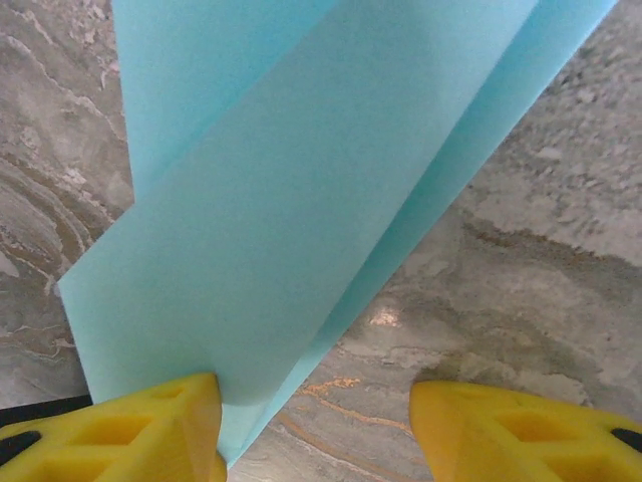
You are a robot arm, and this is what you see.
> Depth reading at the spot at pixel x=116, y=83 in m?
0.085m
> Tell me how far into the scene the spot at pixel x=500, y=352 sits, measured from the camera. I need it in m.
0.079m
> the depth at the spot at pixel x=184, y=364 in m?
0.111m
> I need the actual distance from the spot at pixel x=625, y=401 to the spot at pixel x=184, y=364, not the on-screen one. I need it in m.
0.104m
